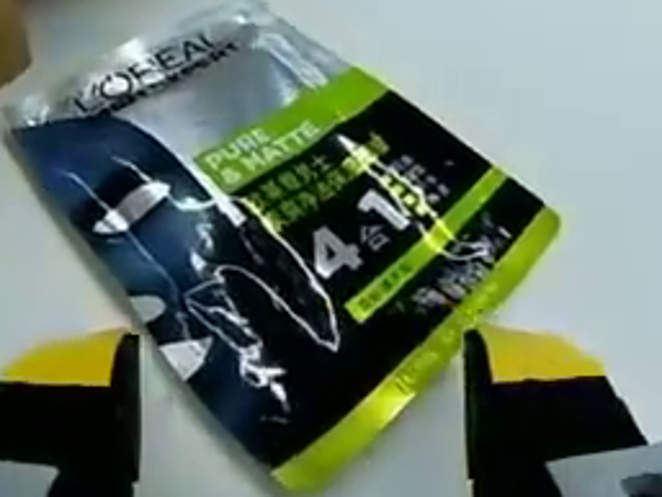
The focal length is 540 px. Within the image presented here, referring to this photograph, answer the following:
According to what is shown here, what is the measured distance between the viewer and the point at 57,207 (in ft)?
0.517

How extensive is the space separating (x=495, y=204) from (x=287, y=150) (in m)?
0.068

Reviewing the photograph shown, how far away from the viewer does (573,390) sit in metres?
0.086

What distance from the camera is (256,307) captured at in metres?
0.143

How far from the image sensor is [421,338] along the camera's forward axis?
14.3 centimetres

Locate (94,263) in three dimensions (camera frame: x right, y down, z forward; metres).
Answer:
(-0.069, 0.007, 0.150)

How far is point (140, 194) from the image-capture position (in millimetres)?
157

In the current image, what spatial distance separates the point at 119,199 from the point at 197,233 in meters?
0.027

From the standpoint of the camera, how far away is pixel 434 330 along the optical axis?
5.66 inches

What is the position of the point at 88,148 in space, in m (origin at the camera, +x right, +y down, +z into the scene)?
(-0.080, -0.030, 0.164)

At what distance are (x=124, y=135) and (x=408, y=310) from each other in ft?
0.347

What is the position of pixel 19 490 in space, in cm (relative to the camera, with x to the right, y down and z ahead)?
(-4.1, 3.7, 6.2)

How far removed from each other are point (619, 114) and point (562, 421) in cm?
16.1

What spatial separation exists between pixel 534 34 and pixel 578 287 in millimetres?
123

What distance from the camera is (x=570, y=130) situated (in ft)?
0.618

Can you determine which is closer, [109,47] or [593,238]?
[593,238]

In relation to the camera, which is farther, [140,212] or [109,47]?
[109,47]

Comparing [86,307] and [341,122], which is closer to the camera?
[86,307]

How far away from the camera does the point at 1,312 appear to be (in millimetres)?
138

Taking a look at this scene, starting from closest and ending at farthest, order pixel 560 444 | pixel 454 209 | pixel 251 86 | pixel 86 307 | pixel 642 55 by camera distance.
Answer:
1. pixel 560 444
2. pixel 86 307
3. pixel 454 209
4. pixel 251 86
5. pixel 642 55

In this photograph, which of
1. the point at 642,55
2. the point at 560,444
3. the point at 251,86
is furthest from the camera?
the point at 642,55

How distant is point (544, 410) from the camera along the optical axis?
82 mm

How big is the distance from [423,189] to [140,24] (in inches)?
5.43
